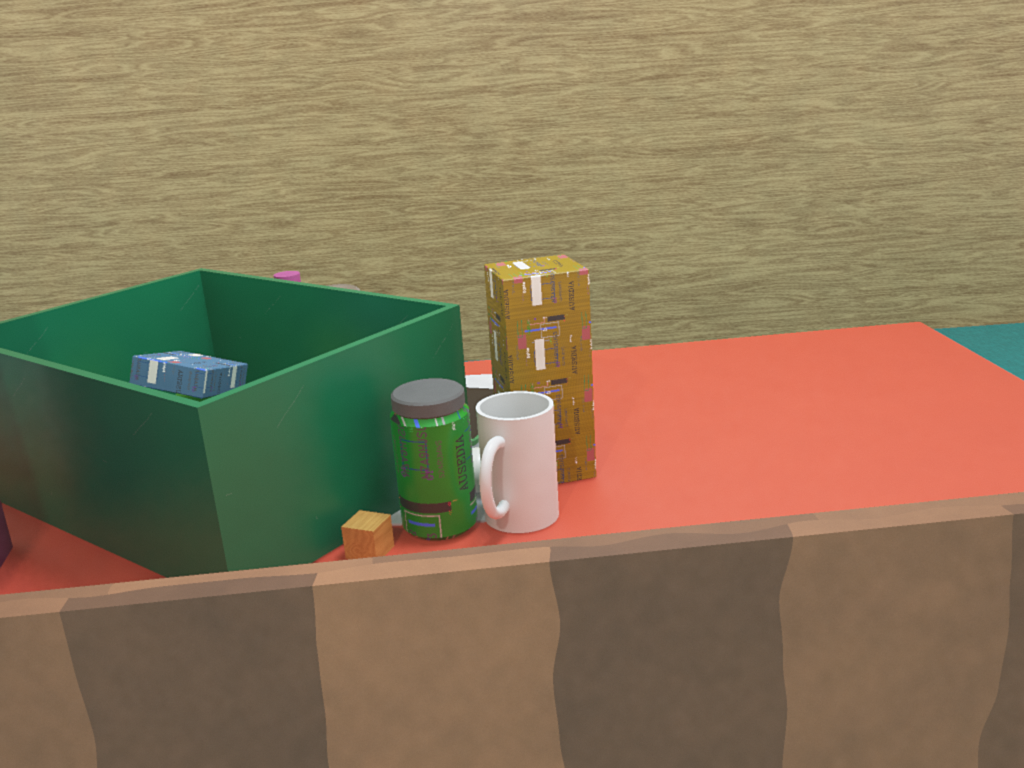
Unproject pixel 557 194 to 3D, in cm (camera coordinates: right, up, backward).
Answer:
(15.9, 66.3, -339.3)

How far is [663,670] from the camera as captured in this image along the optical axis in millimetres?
459

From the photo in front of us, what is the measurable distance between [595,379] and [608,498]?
32.6 centimetres

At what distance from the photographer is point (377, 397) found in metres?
0.86

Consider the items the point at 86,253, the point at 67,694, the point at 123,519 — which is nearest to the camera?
the point at 67,694

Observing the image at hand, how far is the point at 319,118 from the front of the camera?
10.772 feet

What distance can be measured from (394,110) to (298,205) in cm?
47.1

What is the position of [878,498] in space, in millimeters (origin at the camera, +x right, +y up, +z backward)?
(329, -103, -871)

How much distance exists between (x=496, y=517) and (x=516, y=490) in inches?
1.19

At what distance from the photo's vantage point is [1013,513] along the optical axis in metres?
0.45

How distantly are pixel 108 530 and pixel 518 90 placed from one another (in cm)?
269.1

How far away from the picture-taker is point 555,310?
0.88 metres

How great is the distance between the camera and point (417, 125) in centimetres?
330.0

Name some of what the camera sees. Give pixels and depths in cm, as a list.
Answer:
- jar (433, 458): 81.2 cm
- mug (518, 461): 82.5 cm

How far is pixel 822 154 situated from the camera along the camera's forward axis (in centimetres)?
337.3

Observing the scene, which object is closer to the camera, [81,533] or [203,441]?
[203,441]

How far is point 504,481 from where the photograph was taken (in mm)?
834
